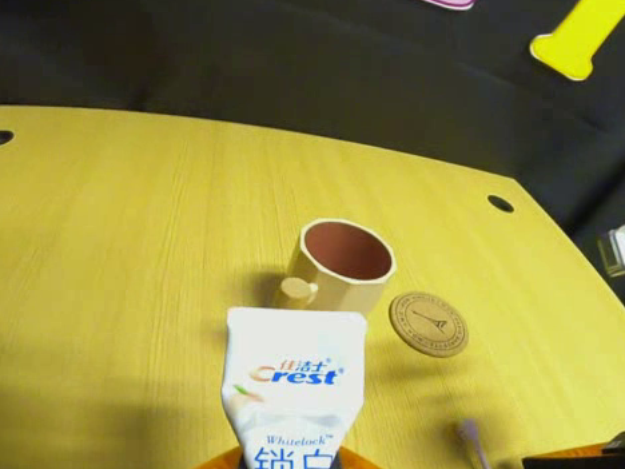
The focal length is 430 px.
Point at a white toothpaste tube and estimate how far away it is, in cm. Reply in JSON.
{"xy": [293, 349], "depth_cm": 13.4}
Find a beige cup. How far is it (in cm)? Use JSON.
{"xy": [323, 289], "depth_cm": 30.3}
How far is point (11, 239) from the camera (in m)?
0.35
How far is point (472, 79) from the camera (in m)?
0.60
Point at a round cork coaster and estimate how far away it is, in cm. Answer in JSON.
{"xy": [430, 326], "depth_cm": 40.9}
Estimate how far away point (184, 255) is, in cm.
40.3
